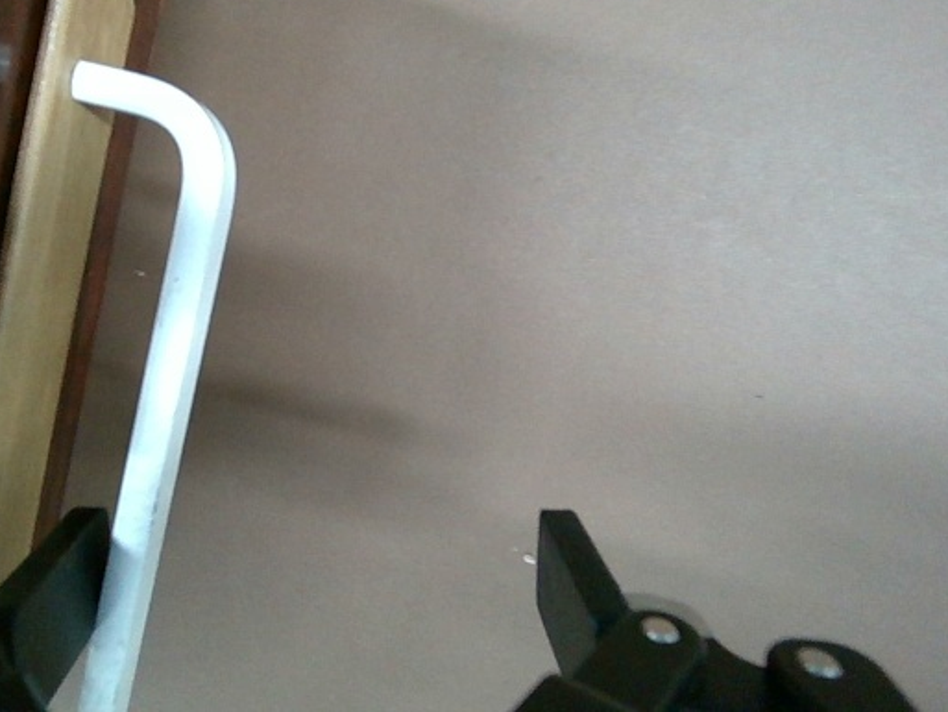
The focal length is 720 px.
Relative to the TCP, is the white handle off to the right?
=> No
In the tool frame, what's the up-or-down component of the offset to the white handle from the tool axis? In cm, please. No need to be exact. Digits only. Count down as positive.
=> -10
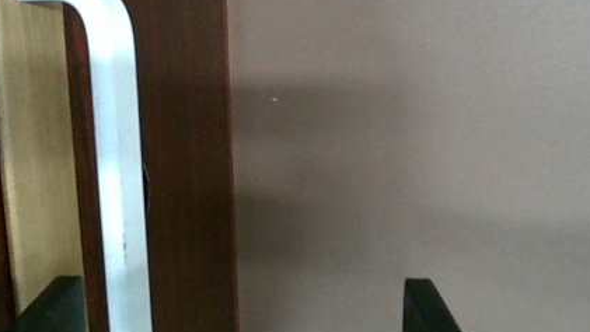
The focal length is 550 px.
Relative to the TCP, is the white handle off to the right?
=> No
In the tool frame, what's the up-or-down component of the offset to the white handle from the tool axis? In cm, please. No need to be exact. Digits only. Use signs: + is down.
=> -9
